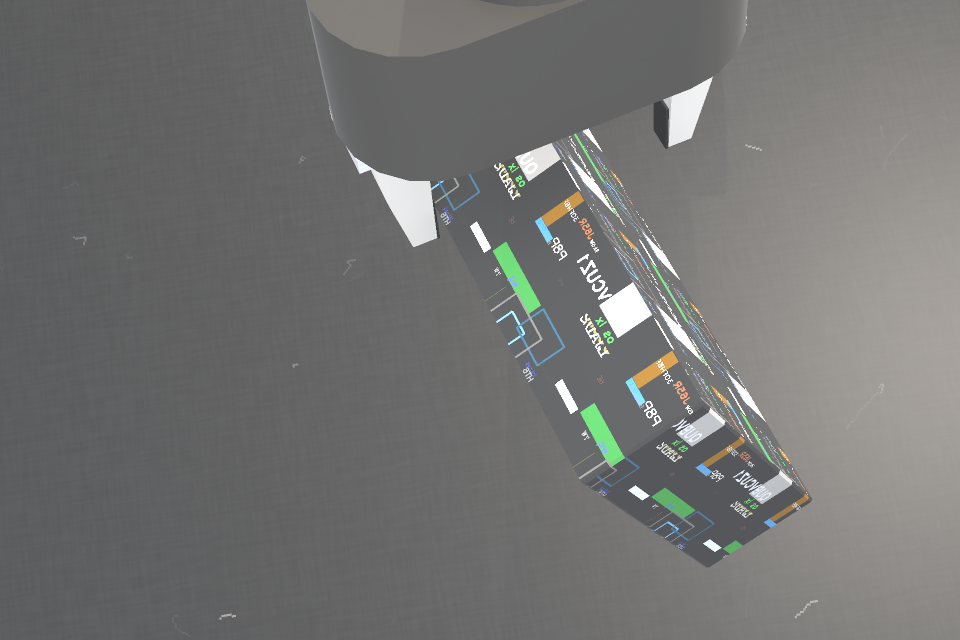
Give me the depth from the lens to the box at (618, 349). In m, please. 0.472
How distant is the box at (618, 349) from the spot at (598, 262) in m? 0.025
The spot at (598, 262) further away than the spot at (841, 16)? Nope.
